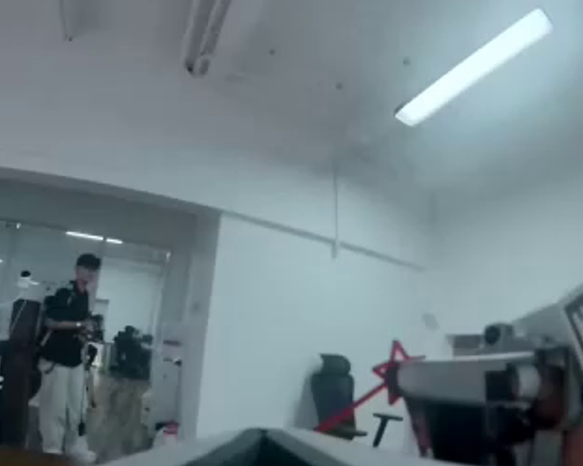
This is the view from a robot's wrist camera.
If I'm looking through this camera, how far away is the surface at [420, 165]? (Unit: cm)
approximately 348 centimeters
If I'm looking through this camera, how far away is the surface at [407, 283]? (Unit: cm)
approximately 299 centimeters
If I'm looking through this camera, how far away is the surface at [203, 77]? (Unit: cm)
approximately 249 centimeters
If I'm looking through this camera, how far away is the surface at [402, 197]? (Unit: cm)
approximately 330 centimeters
